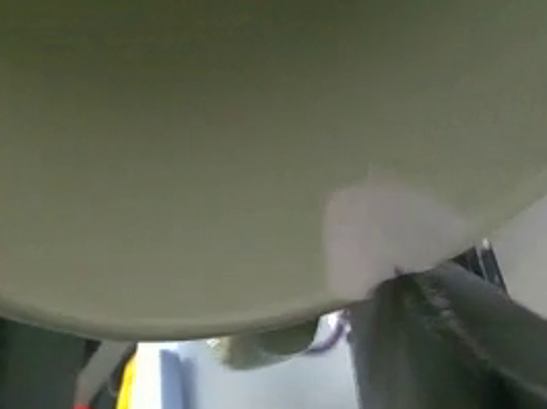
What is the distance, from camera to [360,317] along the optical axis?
130mm

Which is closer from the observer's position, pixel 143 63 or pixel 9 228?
pixel 9 228

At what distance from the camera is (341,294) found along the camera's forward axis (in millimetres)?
103

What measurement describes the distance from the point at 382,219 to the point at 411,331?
1.7cm

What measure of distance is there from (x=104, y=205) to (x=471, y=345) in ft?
0.145

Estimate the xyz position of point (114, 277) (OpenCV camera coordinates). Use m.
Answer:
(-0.018, 0.008, 0.093)

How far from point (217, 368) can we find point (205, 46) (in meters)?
0.751

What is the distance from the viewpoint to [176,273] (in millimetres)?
97

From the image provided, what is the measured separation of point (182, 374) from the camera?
3.039 feet

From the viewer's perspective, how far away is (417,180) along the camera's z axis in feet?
0.348

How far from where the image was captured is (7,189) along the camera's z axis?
0.089m

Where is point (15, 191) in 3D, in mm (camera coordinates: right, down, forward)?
(-29, -2, 90)

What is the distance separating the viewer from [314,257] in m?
0.104

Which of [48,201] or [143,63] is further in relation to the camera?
[143,63]

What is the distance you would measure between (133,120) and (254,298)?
2.9cm

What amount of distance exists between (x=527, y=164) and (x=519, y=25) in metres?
0.018

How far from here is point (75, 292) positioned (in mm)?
89

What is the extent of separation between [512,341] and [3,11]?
0.248 ft

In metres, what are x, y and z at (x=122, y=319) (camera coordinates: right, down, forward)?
(-0.017, 0.012, 0.091)

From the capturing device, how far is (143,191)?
3.97 inches
